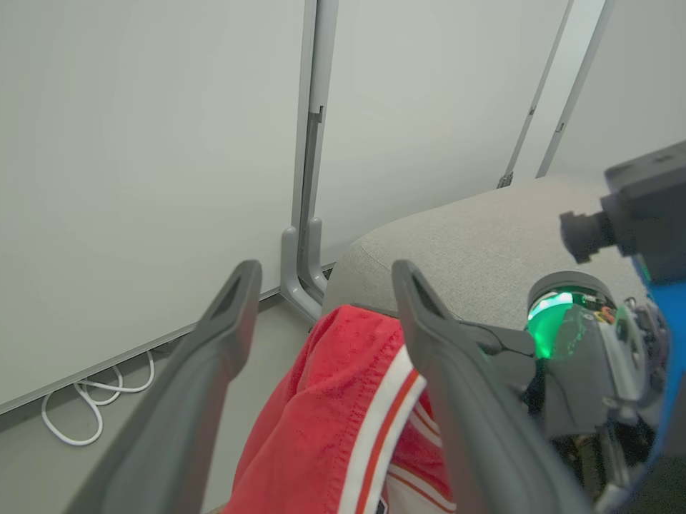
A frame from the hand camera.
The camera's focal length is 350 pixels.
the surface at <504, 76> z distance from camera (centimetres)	109
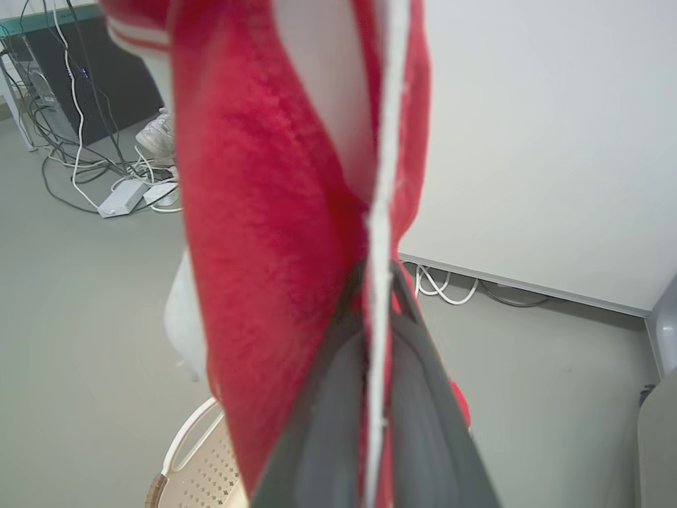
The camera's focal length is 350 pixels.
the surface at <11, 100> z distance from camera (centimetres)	150
